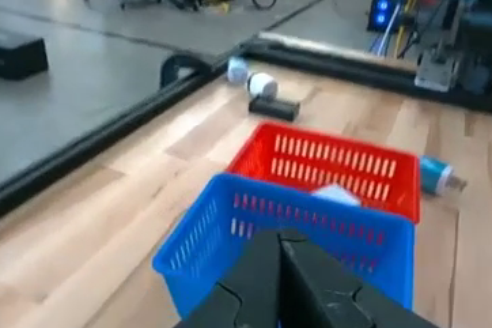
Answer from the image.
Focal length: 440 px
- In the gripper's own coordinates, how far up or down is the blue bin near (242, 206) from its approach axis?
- 9.4 centimetres down
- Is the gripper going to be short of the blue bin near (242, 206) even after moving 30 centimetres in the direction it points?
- no
